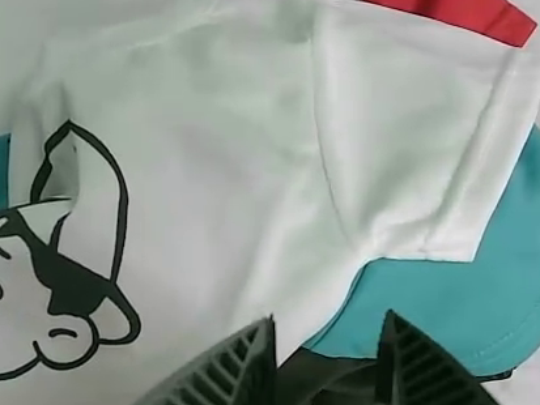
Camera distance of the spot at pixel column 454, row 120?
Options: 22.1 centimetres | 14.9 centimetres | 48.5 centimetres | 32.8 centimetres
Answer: 22.1 centimetres
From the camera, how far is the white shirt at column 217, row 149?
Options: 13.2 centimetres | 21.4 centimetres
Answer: 21.4 centimetres
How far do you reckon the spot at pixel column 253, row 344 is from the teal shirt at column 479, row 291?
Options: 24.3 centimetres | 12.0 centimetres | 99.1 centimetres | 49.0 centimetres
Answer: 12.0 centimetres
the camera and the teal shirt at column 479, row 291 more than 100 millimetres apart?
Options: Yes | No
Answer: Yes
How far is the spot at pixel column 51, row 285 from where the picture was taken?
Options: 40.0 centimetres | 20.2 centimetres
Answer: 20.2 centimetres
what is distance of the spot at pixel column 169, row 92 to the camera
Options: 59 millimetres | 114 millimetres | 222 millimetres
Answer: 222 millimetres
